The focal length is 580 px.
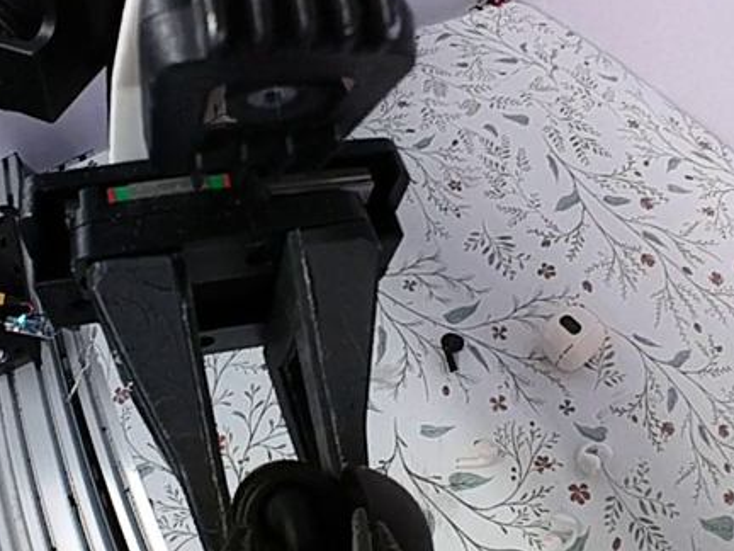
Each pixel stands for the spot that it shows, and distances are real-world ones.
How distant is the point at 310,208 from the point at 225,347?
63 mm

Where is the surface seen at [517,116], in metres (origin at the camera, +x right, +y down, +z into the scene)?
(0.172, -0.176, 0.624)

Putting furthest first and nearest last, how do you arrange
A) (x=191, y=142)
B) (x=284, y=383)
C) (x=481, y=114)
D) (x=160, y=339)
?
(x=481, y=114) > (x=284, y=383) > (x=160, y=339) > (x=191, y=142)

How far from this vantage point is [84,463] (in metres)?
0.403

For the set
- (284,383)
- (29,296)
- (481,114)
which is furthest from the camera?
(481,114)

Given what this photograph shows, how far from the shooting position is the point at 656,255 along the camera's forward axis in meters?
0.506

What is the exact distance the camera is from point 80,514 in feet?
1.234

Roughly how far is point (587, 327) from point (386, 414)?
0.562 feet

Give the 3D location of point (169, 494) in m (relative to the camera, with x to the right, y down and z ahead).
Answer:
(-0.142, 0.162, 0.389)

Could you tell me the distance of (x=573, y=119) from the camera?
0.622 m

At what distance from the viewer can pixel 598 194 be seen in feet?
1.811

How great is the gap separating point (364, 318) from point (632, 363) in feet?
1.269

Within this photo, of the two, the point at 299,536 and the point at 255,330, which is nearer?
the point at 299,536

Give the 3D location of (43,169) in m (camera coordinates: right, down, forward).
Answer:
(-0.415, -0.136, 0.656)

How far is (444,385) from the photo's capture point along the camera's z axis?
1.444 feet

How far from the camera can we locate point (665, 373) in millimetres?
436

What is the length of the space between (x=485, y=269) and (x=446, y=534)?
229 millimetres

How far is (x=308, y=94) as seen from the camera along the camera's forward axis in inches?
3.01

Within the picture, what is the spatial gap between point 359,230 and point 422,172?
45.4 cm

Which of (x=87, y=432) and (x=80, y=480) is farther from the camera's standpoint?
(x=87, y=432)

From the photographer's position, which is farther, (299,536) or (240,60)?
(299,536)

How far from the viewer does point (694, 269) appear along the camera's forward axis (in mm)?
495
